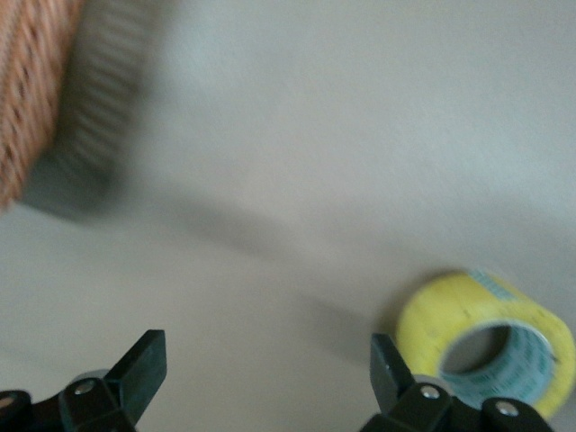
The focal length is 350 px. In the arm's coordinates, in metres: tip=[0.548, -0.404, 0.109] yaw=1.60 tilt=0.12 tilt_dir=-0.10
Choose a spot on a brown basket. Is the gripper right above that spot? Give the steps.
Brown basket: pixel (37, 27)
Going straight down, the gripper lands at: (280, 268)
Error right in the image ~ -0.120 m
Error up in the image ~ 0.159 m
Image right, in the arm's axes = (cos(yaw), sin(yaw)) = (cos(1.60), sin(1.60)) = (-0.029, 1.000)
Image up, in the arm's axes = (-sin(yaw), cos(yaw)) = (-1.000, -0.029)
Move = error right * image right + error up * image up = -0.120 * (-0.029, 1.000) + 0.159 * (-1.000, -0.029) = (-0.156, -0.125) m
Target = tip + move = (0.548, -0.404) + (-0.156, -0.125) = (0.392, -0.529) m
Distance to move = sqrt((-0.156)**2 + (-0.125)**2) = 0.200 m
Lined up (within 0.02 m)? 0.200 >= 0.02, so no
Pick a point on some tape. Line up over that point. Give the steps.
Tape: pixel (533, 371)
Going straight down, the gripper lands at: (280, 268)
Error right in the image ~ 0.180 m
Error up in the image ~ -0.064 m
Image right, in the arm's axes = (cos(yaw), sin(yaw)) = (cos(1.60), sin(1.60)) = (-0.029, 1.000)
Image up, in the arm's axes = (-sin(yaw), cos(yaw)) = (-1.000, -0.029)
Move = error right * image right + error up * image up = 0.180 * (-0.029, 1.000) + (-0.064) * (-1.000, -0.029) = (0.059, 0.182) m
Target = tip + move = (0.548, -0.404) + (0.059, 0.182) = (0.607, -0.222) m
Distance to move = sqrt(0.059**2 + 0.182**2) = 0.191 m
Lined up to begin with (within 0.02 m)? 0.191 >= 0.02, so no
